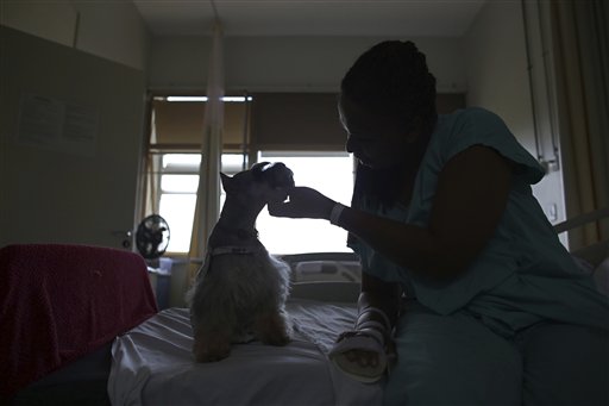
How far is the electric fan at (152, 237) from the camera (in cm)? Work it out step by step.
Endpoints: (152, 214), (152, 260)
Real size ≈ 34.0 cm
Size in the image = 260 - 214 = 46 px
Focal length ≈ 440 px
Distance from the camera = focal length × real size / size in the image = 440 × 34.0 / 46 = 325.2 cm
